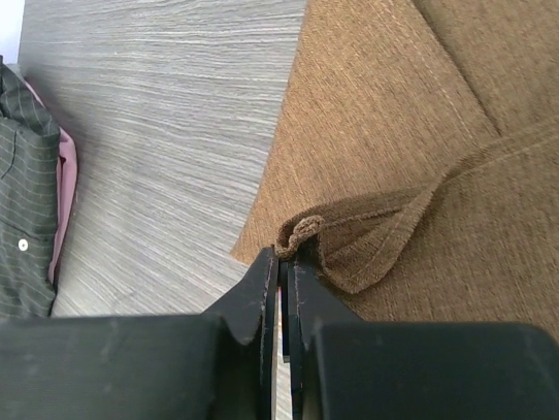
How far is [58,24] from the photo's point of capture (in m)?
0.458

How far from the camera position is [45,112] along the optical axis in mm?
408

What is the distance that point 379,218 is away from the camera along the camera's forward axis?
17.4 cm

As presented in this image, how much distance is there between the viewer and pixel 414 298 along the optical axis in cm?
16.5

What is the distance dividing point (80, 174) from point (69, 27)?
0.165 meters

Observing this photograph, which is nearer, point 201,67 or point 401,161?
point 401,161

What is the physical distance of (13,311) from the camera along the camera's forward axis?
0.458 metres

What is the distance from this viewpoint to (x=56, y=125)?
1.278ft

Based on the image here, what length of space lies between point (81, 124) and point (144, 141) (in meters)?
0.122

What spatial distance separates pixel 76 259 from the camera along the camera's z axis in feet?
1.330

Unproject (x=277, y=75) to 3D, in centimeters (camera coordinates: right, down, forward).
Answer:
(-0.1, -7.9, 23.7)

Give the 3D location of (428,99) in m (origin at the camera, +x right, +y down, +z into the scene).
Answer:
(0.063, -0.047, 0.169)

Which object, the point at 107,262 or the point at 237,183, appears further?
the point at 107,262

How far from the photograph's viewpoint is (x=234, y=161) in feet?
0.850

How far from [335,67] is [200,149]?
0.119 meters

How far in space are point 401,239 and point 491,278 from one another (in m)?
0.036

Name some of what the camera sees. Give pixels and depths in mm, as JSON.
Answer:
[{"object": "cloth", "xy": [477, 100], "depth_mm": 157}, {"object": "napkin", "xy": [307, 230], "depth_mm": 140}]

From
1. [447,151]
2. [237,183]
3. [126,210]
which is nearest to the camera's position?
[447,151]
